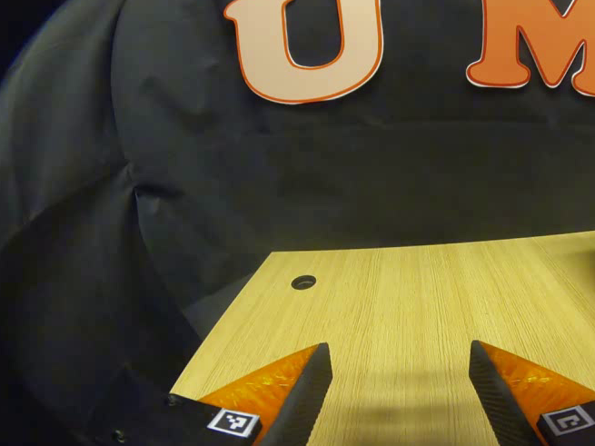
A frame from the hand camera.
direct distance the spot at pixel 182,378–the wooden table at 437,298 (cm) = 50
